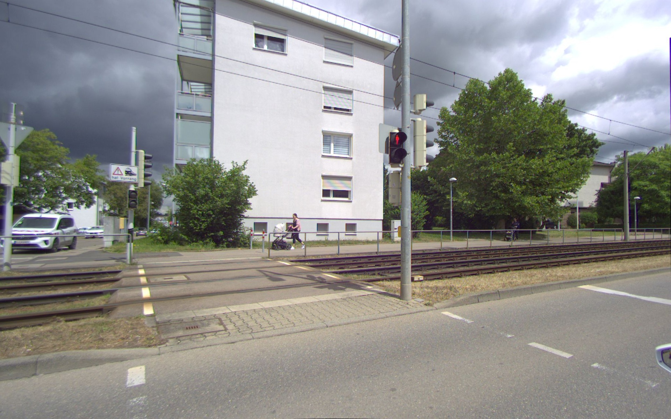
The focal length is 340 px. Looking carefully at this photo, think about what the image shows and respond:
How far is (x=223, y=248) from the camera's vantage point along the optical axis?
14.7 meters

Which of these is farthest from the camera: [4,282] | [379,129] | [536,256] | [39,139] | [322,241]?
[39,139]

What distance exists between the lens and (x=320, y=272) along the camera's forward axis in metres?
8.67

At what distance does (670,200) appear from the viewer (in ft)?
141

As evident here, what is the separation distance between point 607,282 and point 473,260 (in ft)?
15.9

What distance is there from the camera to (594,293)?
676 cm

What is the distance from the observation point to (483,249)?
57.4 ft

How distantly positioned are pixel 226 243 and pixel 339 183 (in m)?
8.09

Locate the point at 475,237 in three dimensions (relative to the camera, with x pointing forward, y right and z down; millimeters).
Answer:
(24198, 9631, 1722)

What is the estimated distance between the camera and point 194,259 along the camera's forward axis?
36.6ft

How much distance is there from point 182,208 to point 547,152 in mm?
23903

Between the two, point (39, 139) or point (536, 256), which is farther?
point (39, 139)

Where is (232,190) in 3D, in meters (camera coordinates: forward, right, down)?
(15.42, -4.73, -0.93)

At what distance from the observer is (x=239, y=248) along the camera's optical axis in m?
14.5

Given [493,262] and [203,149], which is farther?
[203,149]

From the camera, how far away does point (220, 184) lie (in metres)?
15.9

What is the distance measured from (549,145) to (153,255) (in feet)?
100.0

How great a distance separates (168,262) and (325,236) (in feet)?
35.1

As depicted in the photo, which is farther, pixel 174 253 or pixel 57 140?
pixel 57 140

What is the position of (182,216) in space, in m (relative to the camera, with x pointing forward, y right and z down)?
(16.02, -7.25, 0.18)

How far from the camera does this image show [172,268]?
9.10m

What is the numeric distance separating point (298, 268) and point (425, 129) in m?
4.93

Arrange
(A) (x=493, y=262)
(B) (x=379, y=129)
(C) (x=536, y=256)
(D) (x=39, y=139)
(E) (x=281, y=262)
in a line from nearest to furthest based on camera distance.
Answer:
(B) (x=379, y=129) < (E) (x=281, y=262) < (A) (x=493, y=262) < (C) (x=536, y=256) < (D) (x=39, y=139)
